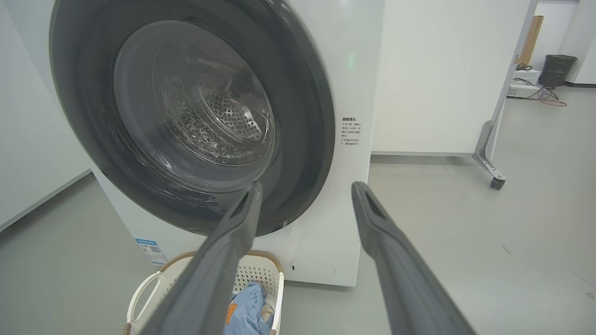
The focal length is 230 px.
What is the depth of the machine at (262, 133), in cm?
40.5
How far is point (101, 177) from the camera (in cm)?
49.4
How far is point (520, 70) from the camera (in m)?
2.208
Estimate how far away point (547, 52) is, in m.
2.270
